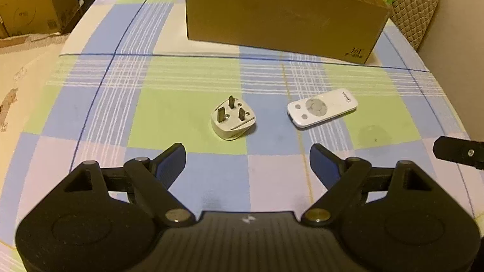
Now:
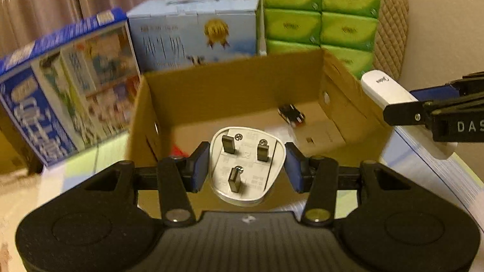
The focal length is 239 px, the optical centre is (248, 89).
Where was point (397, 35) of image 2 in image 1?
[425, 6]
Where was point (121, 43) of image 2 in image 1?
out of view
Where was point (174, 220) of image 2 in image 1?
on the gripper
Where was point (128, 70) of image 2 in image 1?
out of view
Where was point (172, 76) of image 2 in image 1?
out of view
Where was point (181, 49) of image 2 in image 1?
out of view
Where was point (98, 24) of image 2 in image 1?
out of view
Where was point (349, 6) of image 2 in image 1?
out of view
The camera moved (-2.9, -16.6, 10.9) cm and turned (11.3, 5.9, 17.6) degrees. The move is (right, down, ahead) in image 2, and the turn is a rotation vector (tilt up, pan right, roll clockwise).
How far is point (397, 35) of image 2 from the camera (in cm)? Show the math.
Same point in image 1: (425, 6)
Lens distortion: too large to triangulate
Depth by eye ≈ 74.6 cm
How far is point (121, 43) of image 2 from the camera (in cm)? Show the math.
Same point in image 1: out of view, so can't triangulate
Depth by eye ≈ 34.8 cm
